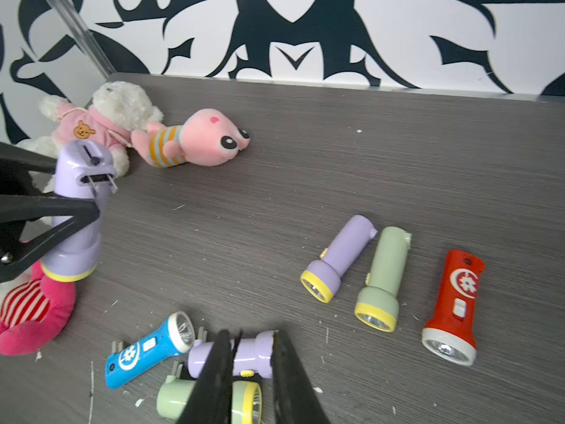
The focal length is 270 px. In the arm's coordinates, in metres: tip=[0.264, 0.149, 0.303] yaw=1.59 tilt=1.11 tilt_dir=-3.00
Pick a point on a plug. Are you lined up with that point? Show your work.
Plug: pixel (97, 180)
Going straight down, the gripper lands at: (318, 383)
Error right in the picture ≈ -0.128 m
Error up in the picture ≈ 0.105 m
Picture right, in the arm's axes = (cos(yaw), sin(yaw)) = (cos(1.59), sin(1.59)) = (-0.019, 1.000)
Picture up, in the arm's axes = (-sin(yaw), cos(yaw)) = (-1.000, -0.019)
Move = error right · picture right + error up · picture up = -0.128 · (-0.019, 1.000) + 0.105 · (-1.000, -0.019) = (-0.103, -0.130) m
Target = tip + move = (0.264, 0.149) + (-0.103, -0.130) = (0.161, 0.019) m
Distance to move = √((-0.103)² + (-0.130)²) = 0.166 m
Lined up (within 0.02 m)? 0.166 ≥ 0.02, so no
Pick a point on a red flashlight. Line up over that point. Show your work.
Red flashlight: pixel (454, 303)
Going straight down, the gripper lands at: (318, 383)
Error right in the picture ≈ 0.158 m
Error up in the picture ≈ 0.066 m
Picture right, in the arm's axes = (cos(yaw), sin(yaw)) = (cos(1.59), sin(1.59)) = (-0.019, 1.000)
Picture up, in the arm's axes = (-sin(yaw), cos(yaw)) = (-1.000, -0.019)
Move = error right · picture right + error up · picture up = 0.158 · (-0.019, 1.000) + 0.066 · (-1.000, -0.019) = (-0.069, 0.157) m
Target = tip + move = (0.264, 0.149) + (-0.069, 0.157) = (0.195, 0.306) m
Distance to move = √((-0.069)² + 0.157²) = 0.171 m
Lined up before moving (within 0.02 m)? 0.171 ≥ 0.02, so no
